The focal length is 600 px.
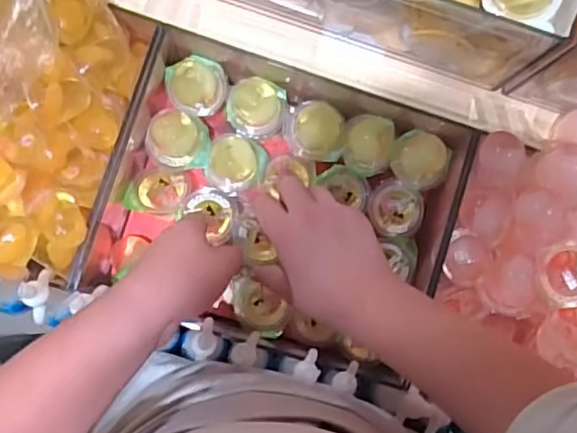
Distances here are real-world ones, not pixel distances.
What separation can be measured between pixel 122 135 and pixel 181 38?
0.115m

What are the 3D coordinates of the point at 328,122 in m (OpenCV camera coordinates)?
(0.039, -0.091, 0.572)

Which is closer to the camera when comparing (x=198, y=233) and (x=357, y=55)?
(x=198, y=233)

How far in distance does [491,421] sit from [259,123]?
1.145 ft

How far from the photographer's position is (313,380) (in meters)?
0.476

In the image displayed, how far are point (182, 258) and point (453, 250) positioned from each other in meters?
0.274

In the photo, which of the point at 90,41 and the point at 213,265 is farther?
the point at 90,41

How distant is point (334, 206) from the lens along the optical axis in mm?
496

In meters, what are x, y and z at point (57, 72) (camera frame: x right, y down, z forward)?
(-0.187, -0.117, 0.493)

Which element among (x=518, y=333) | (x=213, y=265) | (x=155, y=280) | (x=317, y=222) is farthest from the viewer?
(x=518, y=333)

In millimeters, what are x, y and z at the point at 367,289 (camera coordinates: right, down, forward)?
(59, 55, 446)

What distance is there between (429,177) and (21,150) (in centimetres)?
37.5

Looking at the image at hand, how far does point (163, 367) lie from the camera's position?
0.507 metres

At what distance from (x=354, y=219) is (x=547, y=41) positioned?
0.198 meters

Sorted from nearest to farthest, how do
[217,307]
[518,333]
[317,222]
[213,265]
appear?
[213,265], [317,222], [518,333], [217,307]

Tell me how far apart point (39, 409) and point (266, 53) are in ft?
1.204

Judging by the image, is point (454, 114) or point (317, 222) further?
point (454, 114)

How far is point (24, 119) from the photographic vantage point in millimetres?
499

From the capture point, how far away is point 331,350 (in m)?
0.585

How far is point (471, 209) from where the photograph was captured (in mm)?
534

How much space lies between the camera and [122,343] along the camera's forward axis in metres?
0.363

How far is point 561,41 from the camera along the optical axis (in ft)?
1.404

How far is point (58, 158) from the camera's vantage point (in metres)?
0.528
